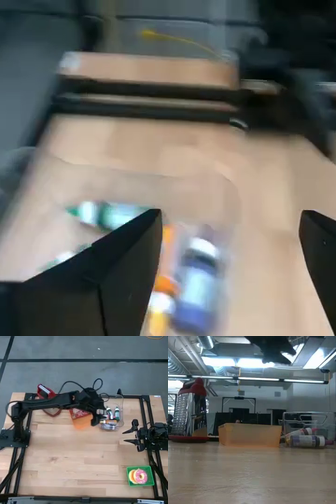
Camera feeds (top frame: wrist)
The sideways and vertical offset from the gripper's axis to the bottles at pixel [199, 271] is 1 cm to the left and 16 cm down.
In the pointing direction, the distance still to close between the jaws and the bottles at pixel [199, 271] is 17 cm.
